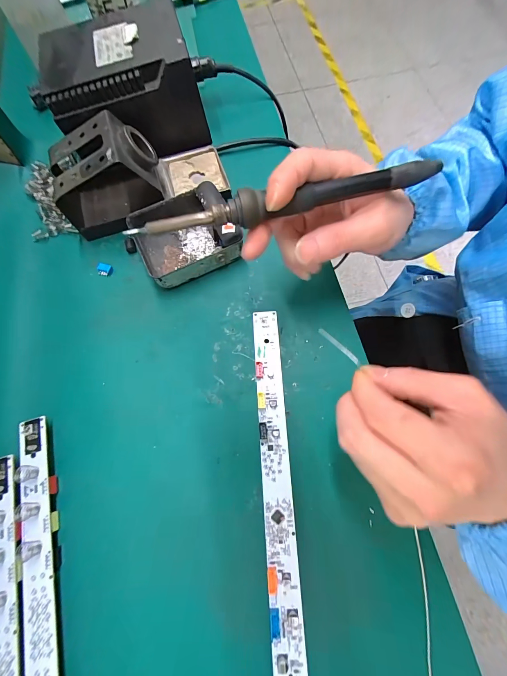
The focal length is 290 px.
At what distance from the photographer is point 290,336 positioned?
0.855 feet

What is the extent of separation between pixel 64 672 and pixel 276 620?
0.142 metres

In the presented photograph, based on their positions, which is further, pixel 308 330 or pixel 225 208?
pixel 308 330

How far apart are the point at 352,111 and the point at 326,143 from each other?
0.196 metres

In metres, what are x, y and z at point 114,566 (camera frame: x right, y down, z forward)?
(-0.103, 0.170, 0.213)

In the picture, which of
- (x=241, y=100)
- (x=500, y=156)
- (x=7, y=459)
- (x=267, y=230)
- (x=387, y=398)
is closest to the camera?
(x=387, y=398)

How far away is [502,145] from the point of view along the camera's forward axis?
0.257 m

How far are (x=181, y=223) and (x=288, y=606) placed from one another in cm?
25.7

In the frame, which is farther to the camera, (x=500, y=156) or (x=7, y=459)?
(x=500, y=156)

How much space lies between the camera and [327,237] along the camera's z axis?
0.194 meters

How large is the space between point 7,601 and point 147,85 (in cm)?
42.0

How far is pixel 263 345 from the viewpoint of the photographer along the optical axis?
0.246 meters

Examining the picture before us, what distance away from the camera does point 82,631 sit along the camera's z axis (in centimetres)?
19.4

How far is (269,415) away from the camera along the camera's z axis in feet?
0.747

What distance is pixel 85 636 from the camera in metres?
0.194

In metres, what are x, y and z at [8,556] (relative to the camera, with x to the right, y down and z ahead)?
(-0.169, 0.151, 0.198)

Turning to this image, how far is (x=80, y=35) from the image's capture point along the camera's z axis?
274mm

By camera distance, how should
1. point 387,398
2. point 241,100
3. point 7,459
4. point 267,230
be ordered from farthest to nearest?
point 241,100, point 7,459, point 267,230, point 387,398

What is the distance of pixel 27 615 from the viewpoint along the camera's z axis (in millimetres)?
190

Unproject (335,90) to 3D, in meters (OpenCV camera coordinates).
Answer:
(0.416, -1.255, 1.449)

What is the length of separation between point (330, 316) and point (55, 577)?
0.953 ft

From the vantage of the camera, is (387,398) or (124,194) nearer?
(387,398)

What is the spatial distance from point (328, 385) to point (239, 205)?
15.8 cm
